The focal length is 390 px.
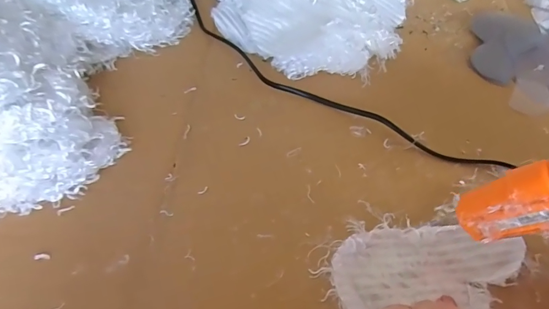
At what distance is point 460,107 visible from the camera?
13.63 inches

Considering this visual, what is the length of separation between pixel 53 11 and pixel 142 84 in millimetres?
90

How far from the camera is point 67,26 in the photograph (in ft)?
1.215

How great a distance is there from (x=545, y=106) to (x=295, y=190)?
0.264 meters

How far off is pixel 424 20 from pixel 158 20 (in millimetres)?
290

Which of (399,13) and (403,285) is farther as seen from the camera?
(399,13)

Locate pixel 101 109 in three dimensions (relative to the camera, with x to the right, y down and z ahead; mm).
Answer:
(-146, -39, 365)

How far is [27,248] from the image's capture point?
28.9cm

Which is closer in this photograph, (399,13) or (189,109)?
(189,109)

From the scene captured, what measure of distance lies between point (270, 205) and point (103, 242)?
114mm

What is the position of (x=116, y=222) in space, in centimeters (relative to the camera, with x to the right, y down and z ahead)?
(-10.8, 4.8, 29.6)

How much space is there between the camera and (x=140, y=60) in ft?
1.328

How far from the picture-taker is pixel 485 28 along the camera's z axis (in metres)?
0.409

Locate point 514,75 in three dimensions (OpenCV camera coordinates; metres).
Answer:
(0.247, -0.082, 0.362)

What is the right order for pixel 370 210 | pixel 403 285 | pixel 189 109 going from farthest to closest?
pixel 189 109 > pixel 370 210 > pixel 403 285

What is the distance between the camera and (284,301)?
0.252m

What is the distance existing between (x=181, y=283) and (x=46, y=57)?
0.206 m

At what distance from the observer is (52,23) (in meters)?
0.366

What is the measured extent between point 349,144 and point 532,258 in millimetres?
164

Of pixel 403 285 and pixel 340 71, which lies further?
pixel 340 71

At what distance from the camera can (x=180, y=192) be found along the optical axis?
1.011 feet

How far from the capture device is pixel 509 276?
0.793ft

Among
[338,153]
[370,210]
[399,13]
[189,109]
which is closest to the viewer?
[370,210]
